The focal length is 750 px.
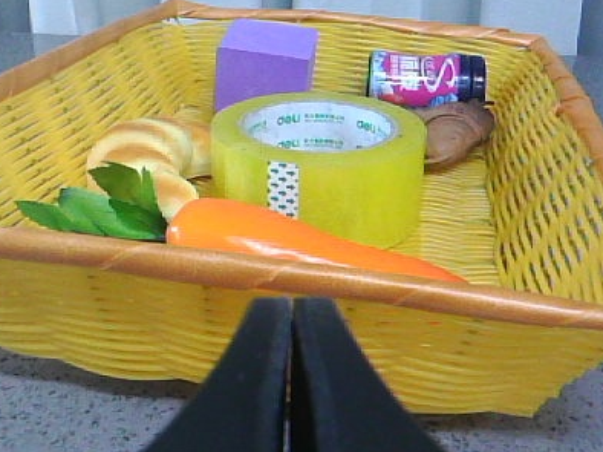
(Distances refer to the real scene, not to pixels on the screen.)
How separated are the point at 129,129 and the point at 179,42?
0.188 m

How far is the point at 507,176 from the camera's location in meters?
0.419

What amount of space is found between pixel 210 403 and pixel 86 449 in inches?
7.79

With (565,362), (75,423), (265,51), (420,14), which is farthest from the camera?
(420,14)

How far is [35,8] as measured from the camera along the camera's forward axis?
29.30 inches

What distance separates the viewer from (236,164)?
1.143ft

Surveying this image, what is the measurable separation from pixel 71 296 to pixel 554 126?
0.269 metres

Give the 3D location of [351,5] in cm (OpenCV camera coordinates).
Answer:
(4.8, -21.3, 71.8)

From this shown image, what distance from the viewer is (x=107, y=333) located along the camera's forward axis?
257mm

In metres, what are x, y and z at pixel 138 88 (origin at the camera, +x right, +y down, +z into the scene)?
(-0.106, -0.089, 0.483)

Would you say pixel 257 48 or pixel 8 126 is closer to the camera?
pixel 8 126

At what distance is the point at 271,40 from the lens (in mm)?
482

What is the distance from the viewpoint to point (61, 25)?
2.454ft

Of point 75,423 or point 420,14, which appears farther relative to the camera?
point 420,14

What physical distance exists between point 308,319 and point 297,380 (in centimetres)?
1.4

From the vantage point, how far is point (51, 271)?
0.768ft

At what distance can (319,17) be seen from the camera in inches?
21.94

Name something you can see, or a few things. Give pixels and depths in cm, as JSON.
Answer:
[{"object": "purple block", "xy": [267, 63], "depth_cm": 46.6}, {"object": "croissant-shaped bread", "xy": [150, 150], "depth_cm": 37.2}, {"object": "tape", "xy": [322, 166], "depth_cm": 33.3}, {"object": "small dark bottle", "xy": [426, 77], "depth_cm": 50.2}]
